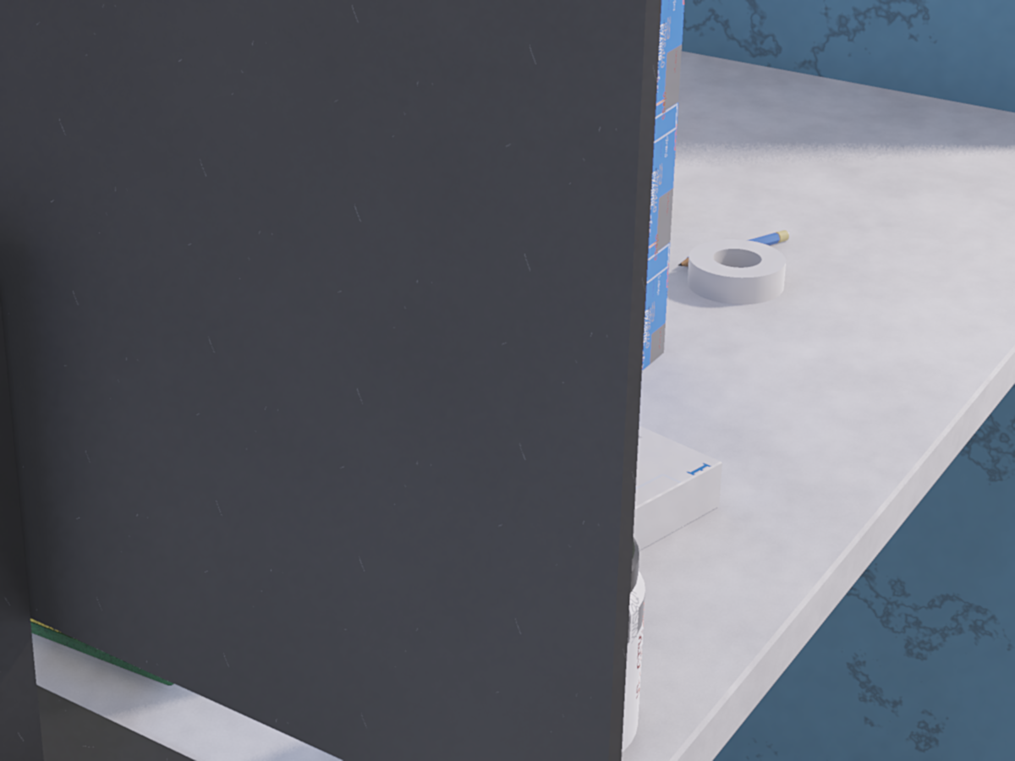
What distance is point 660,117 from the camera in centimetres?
122.4

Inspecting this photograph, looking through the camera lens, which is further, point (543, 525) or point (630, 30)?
point (543, 525)

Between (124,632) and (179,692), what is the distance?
21.8 cm

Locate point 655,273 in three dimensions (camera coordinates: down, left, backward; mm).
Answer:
(-63, -87, -1272)

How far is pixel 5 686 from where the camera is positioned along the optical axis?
799mm

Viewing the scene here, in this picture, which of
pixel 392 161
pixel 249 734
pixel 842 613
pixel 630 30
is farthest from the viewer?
pixel 842 613

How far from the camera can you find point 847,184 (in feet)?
5.171

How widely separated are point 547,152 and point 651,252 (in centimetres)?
67.9

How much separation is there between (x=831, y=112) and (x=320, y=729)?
109.2cm

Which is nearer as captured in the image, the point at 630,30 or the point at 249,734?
the point at 630,30

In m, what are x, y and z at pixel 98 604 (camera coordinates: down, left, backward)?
(0.081, 0.148, -0.775)

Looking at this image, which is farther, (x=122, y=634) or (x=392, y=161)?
(x=122, y=634)

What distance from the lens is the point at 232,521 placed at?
716 mm

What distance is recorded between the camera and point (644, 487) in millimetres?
1107

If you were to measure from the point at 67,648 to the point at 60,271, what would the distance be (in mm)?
341

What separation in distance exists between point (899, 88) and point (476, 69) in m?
1.235

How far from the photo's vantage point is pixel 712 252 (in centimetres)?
140.9

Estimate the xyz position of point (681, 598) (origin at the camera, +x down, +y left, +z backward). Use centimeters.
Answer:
(10.8, -8.6, -106.4)

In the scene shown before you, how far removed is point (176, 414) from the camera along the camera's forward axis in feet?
2.338

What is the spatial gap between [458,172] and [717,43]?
1.265 metres

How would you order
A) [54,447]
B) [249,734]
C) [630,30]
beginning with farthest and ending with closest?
[249,734]
[54,447]
[630,30]

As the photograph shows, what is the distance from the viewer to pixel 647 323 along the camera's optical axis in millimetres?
1280

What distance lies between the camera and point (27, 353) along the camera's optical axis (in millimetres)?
746
